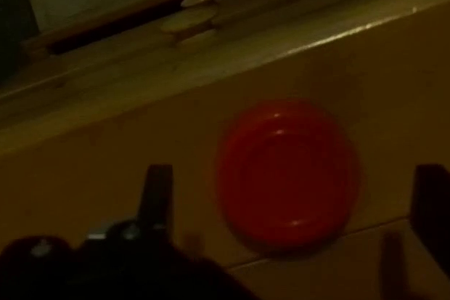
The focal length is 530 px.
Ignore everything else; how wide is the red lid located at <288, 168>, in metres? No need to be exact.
0.06 metres.
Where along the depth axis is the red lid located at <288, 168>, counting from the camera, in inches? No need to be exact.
8 inches.
